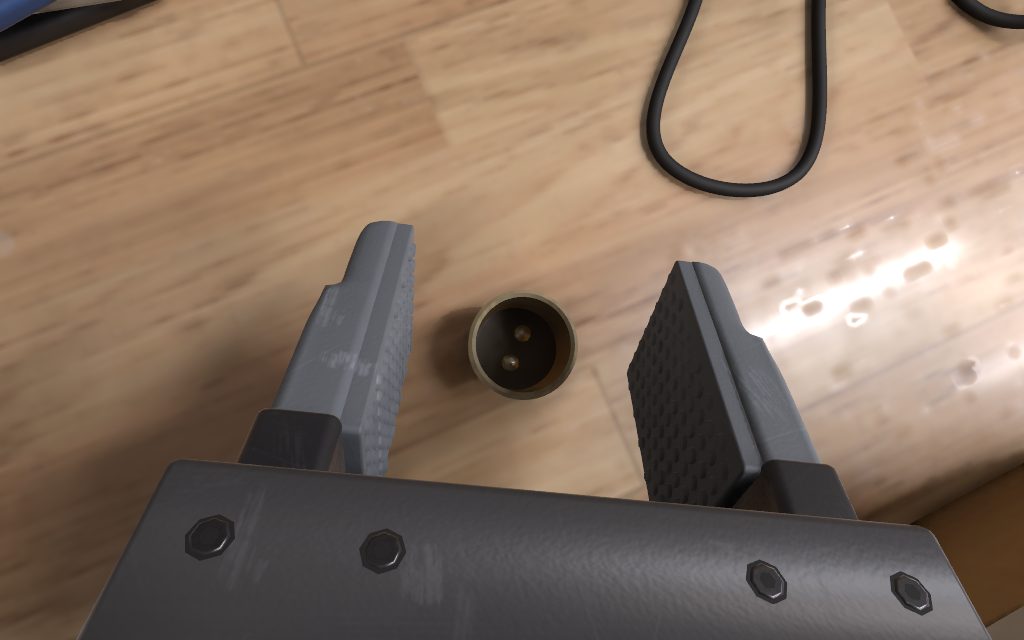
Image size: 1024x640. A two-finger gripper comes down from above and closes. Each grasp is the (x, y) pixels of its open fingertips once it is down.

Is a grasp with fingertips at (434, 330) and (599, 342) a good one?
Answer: Yes

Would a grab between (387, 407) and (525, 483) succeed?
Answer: No

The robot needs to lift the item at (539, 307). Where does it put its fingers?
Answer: [[476, 272], [557, 424]]

